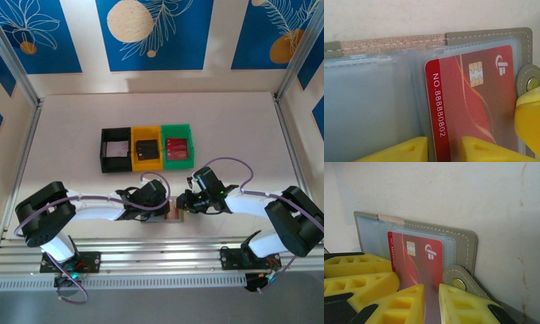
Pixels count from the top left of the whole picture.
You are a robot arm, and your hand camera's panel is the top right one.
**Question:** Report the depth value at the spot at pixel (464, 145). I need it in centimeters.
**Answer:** Approximately 8.2 centimeters

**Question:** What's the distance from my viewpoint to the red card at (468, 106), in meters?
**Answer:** Approximately 0.103 meters

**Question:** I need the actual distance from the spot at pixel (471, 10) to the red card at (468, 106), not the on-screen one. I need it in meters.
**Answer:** Approximately 0.047 meters

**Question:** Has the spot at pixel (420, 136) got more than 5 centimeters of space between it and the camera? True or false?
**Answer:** True

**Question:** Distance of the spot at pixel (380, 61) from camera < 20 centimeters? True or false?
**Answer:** True

